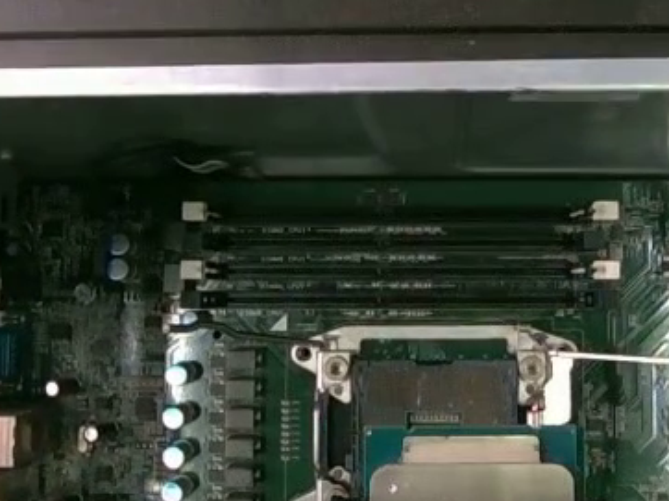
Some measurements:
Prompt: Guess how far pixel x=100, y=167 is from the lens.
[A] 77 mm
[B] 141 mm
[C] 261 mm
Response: C

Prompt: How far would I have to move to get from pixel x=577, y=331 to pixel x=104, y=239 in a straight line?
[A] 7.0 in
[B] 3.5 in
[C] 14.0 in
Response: A

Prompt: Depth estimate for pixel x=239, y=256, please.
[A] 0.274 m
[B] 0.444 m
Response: A

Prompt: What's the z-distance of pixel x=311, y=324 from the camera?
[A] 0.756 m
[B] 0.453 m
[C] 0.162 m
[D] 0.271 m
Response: D

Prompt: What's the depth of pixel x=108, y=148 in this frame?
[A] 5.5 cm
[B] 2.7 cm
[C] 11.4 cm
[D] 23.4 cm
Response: D

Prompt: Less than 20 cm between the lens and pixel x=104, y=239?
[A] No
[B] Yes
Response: A

